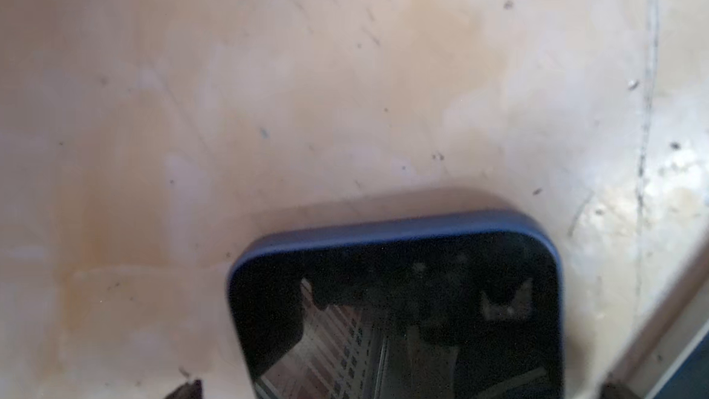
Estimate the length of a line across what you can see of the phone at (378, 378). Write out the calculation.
Actual size ≈ 7.3 cm
Opposite edges: (254, 381), (563, 376)
Size in the image = √((563 − 254)² + (381 − 376)²) = 309 px
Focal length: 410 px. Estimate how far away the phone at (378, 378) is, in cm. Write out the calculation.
Depth = focal length × actual size ÷ size in the image = 410 × 7.3 ÷ 309 = 9.7 cm
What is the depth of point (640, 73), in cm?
8.0
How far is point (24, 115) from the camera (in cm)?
8.9
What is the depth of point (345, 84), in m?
0.083
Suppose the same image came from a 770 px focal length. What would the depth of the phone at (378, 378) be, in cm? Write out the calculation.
Depth = focal length × actual size ÷ size in the image = 770 × 7.3 ÷ 309 = 18.2 cm
